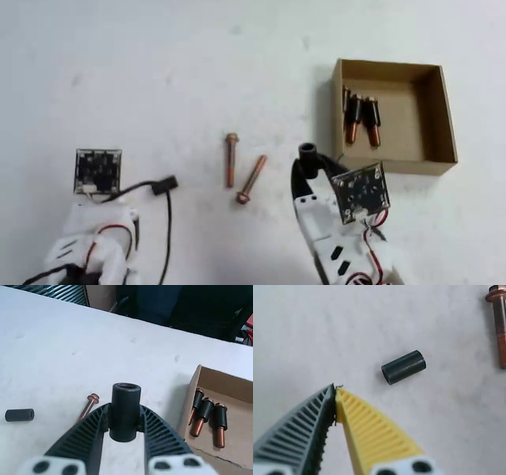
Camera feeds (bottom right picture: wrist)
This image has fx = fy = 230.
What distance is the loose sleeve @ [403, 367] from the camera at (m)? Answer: 0.192 m.
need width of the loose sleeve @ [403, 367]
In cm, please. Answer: 1.8 cm.
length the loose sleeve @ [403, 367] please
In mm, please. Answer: 37 mm.
